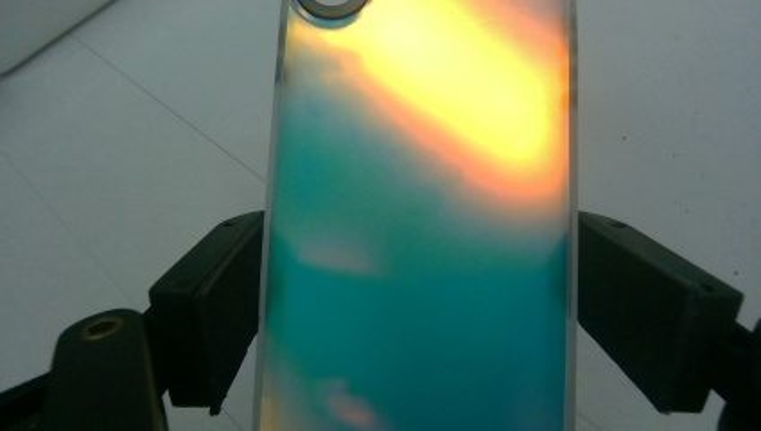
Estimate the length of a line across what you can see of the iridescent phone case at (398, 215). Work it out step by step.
True size ≈ 6.4 cm
Edge pixels: (268, 215), (571, 215)
Apparent size = 571 - 268 = 303 px
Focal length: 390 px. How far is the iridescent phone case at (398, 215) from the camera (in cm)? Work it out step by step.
Distance from the camera = focal length * true size / apparent size = 390 * 6.4 / 303 = 8.2 cm
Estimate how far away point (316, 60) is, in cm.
8.6
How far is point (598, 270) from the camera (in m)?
0.08
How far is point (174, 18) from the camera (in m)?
0.30
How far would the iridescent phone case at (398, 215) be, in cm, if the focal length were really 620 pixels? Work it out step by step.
Distance from the camera = focal length * true size / apparent size = 620 * 6.4 / 303 = 13.1 cm
